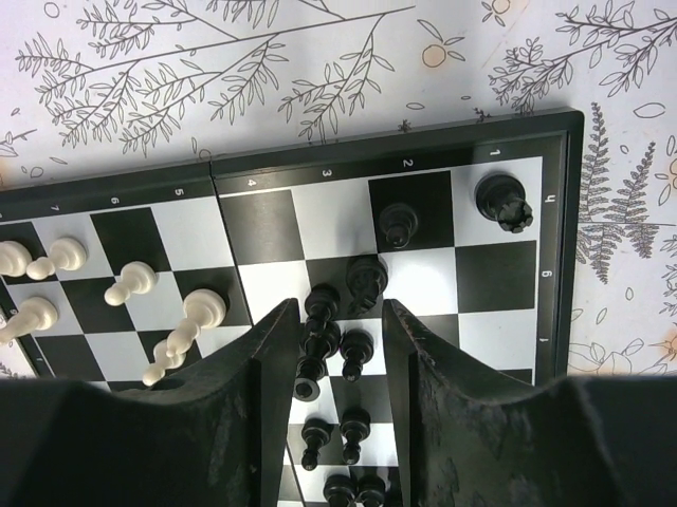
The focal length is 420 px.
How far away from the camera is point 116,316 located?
20.8 centimetres

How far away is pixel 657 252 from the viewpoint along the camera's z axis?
174 millimetres

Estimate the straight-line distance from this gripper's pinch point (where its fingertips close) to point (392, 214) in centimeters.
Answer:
4.3

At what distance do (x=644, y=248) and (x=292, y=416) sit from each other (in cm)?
18.4

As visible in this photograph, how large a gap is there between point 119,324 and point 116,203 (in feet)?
0.22

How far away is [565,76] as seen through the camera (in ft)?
0.50

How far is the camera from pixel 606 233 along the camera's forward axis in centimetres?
17.4

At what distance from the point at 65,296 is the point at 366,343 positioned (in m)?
0.15

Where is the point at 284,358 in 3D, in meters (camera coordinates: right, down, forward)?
(-0.017, 0.028, 0.117)

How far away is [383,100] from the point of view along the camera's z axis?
165mm

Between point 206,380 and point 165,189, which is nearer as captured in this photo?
point 206,380

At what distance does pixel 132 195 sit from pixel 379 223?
0.11 meters

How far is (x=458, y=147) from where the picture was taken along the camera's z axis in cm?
15.2

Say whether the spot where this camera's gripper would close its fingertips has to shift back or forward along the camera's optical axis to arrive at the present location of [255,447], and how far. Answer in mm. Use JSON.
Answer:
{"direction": "back", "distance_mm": 67}

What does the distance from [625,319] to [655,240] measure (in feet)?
0.13

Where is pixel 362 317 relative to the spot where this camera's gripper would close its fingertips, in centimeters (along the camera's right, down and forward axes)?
(1.1, 0.8, 3.9)

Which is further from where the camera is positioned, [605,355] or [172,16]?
[605,355]

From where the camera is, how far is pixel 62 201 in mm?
185

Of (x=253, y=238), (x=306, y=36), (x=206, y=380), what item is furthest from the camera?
(x=253, y=238)

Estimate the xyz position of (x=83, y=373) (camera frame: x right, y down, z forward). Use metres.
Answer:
(-0.145, 0.064, 0.229)

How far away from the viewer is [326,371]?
0.20 meters

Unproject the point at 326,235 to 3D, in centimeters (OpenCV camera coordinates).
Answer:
(-0.7, -1.0, 17.4)

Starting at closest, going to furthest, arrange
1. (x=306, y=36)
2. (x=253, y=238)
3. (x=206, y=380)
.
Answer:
(x=206, y=380) < (x=306, y=36) < (x=253, y=238)

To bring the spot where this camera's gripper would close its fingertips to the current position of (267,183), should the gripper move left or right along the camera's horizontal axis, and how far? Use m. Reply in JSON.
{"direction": "left", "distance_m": 0.029}

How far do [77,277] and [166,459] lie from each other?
187mm

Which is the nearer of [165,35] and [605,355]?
[165,35]

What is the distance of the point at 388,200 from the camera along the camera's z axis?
16.4 cm
